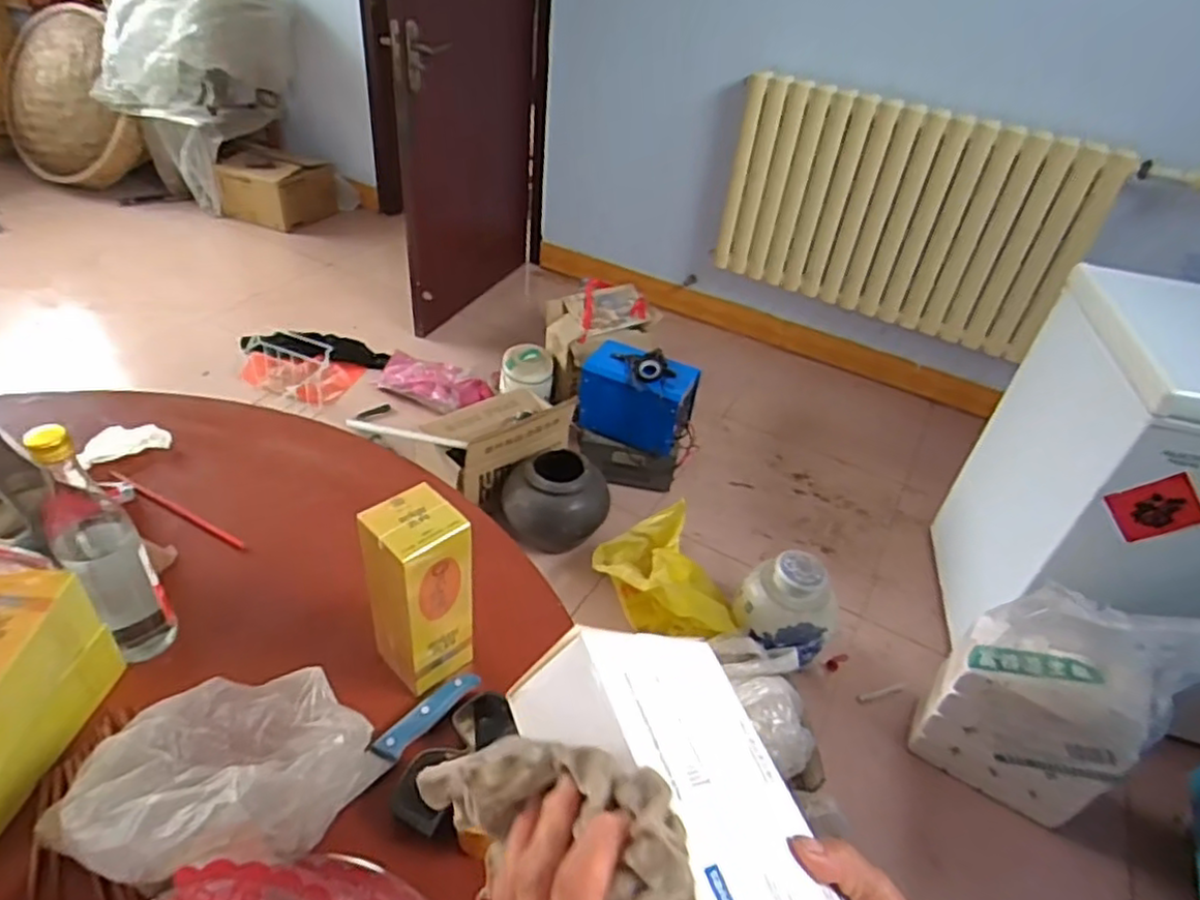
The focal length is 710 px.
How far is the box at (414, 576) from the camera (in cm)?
68.3
